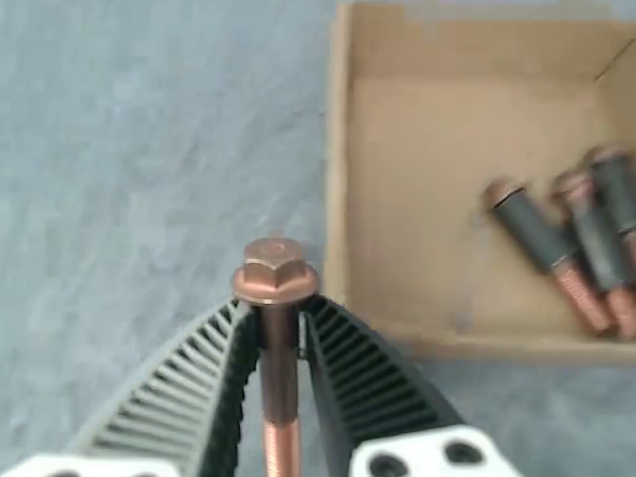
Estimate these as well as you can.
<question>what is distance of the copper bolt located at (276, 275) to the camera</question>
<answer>approximately 10.5 centimeters</answer>
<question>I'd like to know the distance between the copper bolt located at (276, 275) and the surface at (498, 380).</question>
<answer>approximately 12.2 centimeters</answer>
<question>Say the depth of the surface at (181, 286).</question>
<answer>approximately 20.1 centimeters</answer>
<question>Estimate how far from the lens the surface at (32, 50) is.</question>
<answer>approximately 26.5 centimeters</answer>
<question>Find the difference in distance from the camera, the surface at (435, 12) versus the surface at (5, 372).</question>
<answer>approximately 4.9 centimeters</answer>
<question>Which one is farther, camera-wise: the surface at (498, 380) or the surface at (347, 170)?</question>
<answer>the surface at (347, 170)</answer>
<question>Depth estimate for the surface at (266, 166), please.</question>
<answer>approximately 23.2 centimeters</answer>
